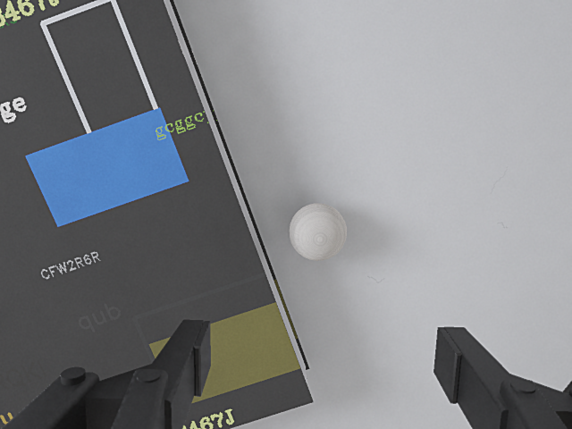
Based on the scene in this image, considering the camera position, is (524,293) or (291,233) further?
(524,293)

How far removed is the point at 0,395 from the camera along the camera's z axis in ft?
0.735

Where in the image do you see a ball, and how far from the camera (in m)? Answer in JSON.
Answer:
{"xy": [317, 231], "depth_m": 0.215}

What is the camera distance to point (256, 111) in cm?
22.8

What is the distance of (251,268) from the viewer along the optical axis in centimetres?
21.3

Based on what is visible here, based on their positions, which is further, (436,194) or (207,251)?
(436,194)

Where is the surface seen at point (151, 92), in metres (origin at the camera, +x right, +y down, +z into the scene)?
(-0.053, -0.048, 0.197)

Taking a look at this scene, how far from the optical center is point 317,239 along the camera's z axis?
215mm

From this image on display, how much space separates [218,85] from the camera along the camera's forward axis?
22.6cm

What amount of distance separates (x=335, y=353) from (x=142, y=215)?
12.0 centimetres

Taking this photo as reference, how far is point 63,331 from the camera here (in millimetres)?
218

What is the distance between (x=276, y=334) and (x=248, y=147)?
86mm

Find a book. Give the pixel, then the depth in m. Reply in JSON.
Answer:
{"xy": [127, 214], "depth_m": 0.207}

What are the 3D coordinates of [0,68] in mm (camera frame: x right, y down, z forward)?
(-110, -56, 194)

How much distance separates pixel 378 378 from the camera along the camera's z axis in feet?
0.848

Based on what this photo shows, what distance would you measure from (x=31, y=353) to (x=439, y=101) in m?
0.214

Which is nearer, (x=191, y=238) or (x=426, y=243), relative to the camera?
(x=191, y=238)

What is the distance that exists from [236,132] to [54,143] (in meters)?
0.077

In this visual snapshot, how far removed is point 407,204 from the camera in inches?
9.41
